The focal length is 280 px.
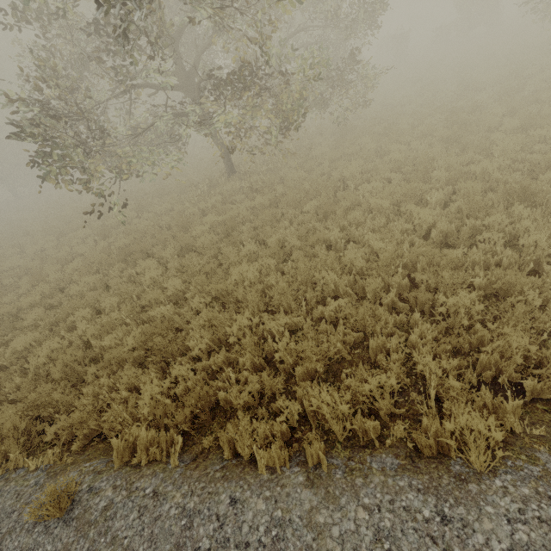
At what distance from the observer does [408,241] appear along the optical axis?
602 cm

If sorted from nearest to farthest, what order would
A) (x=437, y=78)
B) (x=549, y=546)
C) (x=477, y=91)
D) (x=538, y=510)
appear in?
(x=549, y=546) < (x=538, y=510) < (x=477, y=91) < (x=437, y=78)

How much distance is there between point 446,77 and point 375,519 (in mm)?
22602

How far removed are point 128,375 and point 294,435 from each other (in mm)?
3176

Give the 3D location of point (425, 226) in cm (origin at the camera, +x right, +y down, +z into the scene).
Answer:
(324, -105, 594)

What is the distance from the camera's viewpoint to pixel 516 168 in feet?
22.8

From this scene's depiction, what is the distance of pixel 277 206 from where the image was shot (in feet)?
32.7

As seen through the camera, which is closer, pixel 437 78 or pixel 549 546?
pixel 549 546

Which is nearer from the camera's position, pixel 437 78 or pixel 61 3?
pixel 61 3

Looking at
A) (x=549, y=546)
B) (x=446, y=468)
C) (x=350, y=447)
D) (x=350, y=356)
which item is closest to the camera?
(x=549, y=546)

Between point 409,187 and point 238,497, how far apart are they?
23.6ft

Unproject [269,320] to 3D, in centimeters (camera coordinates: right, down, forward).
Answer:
(-10, 83, 505)

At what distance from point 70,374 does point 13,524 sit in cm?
266

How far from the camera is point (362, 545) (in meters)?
2.38

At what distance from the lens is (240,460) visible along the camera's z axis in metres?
3.44

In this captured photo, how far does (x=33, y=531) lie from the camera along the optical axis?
323 centimetres

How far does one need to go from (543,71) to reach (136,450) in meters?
19.3

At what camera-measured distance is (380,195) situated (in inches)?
290

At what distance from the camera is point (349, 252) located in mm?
5727

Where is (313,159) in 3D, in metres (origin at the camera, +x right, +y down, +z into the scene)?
(1.64, -4.96, 11.80)

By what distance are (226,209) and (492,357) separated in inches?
340

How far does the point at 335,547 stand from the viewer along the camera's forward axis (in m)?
2.41

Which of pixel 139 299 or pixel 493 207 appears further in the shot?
pixel 139 299
